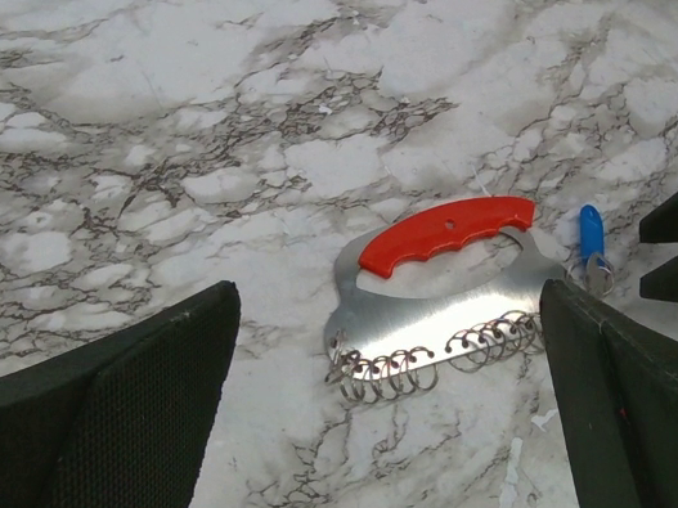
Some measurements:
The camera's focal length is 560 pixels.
**If the tiny blue-headed key at <591, 225> should be pushed toward the red grip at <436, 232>, do the fingers go on its left or right side in the camera image?**
Right

**Sliding the red grip straight sideways in the image until it meets the tiny blue-headed key at <591, 225>, which direction would it travel: right or left?**
Right

